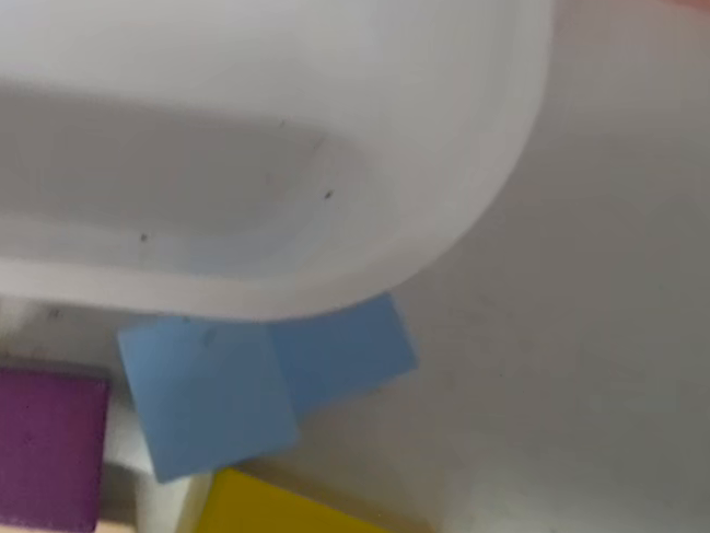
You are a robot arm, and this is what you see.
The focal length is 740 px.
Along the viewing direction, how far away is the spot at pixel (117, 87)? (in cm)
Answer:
17.6 cm
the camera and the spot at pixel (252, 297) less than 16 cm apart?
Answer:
Yep
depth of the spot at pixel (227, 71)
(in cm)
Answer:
18.4 cm
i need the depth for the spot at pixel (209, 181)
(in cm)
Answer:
18.1 cm
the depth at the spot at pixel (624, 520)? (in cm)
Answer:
21.0 cm
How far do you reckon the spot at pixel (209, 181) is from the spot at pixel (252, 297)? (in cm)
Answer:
6.8 cm
